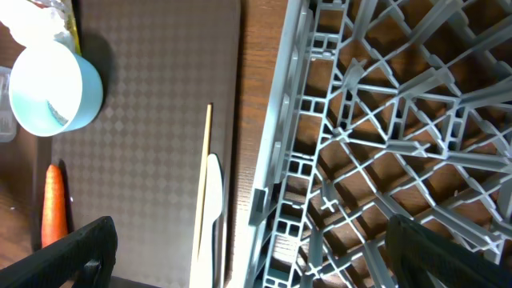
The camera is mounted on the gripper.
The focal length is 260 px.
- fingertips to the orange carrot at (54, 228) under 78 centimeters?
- yes
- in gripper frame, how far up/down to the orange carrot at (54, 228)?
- 18.3 centimeters down
